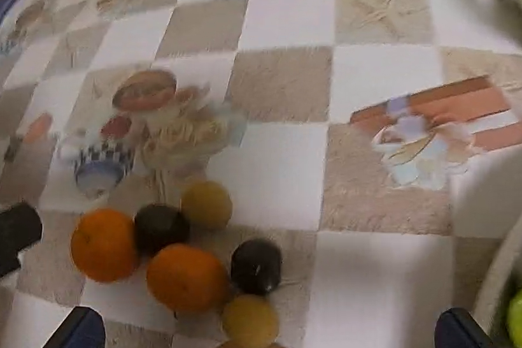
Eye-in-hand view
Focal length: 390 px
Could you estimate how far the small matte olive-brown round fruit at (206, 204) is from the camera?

It's roughly 18.8 centimetres from the lens.

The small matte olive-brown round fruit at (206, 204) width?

I'd say 2.6 centimetres.

